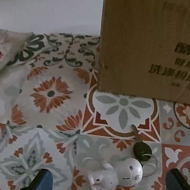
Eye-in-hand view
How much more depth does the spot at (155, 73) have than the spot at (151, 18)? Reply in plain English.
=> The spot at (155, 73) is 4.8 cm farther back.
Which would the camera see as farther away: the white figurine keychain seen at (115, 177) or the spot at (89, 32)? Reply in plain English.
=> The spot at (89, 32) sits farther back.
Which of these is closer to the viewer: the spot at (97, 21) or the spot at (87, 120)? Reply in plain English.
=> The spot at (87, 120), I think.
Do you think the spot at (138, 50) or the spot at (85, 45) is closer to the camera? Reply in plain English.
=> The nearer one is the spot at (138, 50).
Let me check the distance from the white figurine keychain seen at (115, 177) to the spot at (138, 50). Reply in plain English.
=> 11.6 cm or so.
